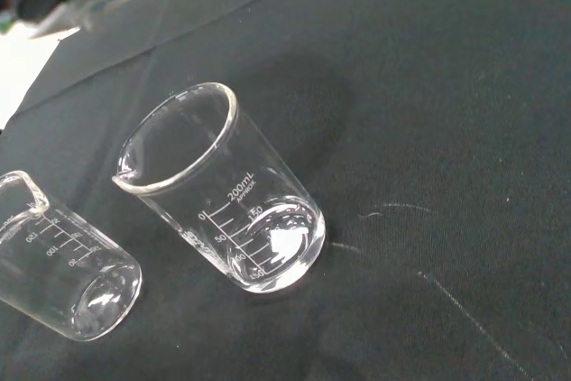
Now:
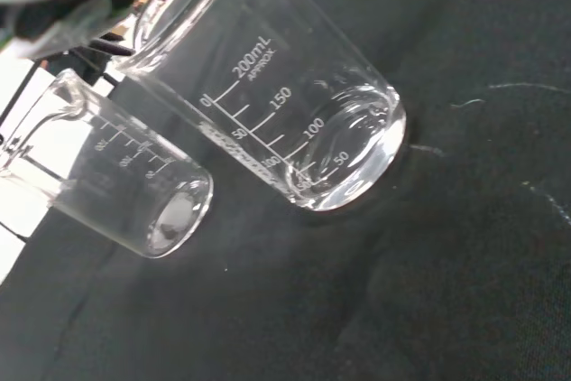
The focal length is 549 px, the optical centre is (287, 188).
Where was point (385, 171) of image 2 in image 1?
[315, 262]
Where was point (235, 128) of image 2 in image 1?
[218, 234]
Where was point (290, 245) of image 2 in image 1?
[240, 321]
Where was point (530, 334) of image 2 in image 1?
[439, 370]
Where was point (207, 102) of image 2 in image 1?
[202, 216]
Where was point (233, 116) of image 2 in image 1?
[219, 226]
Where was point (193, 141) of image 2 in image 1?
[103, 229]
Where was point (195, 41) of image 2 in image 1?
[205, 176]
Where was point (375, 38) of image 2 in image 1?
[284, 156]
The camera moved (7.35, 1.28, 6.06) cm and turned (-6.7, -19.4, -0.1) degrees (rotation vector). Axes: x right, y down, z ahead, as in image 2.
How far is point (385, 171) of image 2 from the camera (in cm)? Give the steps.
In image 1: (315, 262)
Lens distortion: small
Without the rotation = (315, 262) rotated by (6.7, 19.4, 0.1) degrees = (511, 200)
Disparity in x = 511 − 385 = 126 px
Pixels from centre = 511 − 287 = 224 px
Depth = (focal length × move right − pixels from centre × move ahead) ÷ disparity = (549 × 7.35 − 224 × 6.06) ÷ 126 = (4035.15 − 1357.44) ÷ 126 = 2677.71 ÷ 126 = 21.3 cm
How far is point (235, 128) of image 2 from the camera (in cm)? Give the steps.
In image 1: (218, 234)
Lens distortion: small
Without the rotation = (218, 234) rotated by (6.7, 19.4, 0.1) degrees = (406, 169)
Disparity in x = 406 − 235 = 171 px
Pixels from centre = 406 − 287 = 119 px
Depth = (focal length × move right − pixels from centre × move ahead) ÷ disparity = (549 × 7.35 − 119 × 6.06) ÷ 171 = (4035.15 − 721.14) ÷ 171 = 3314.01 ÷ 171 = 19.4 cm
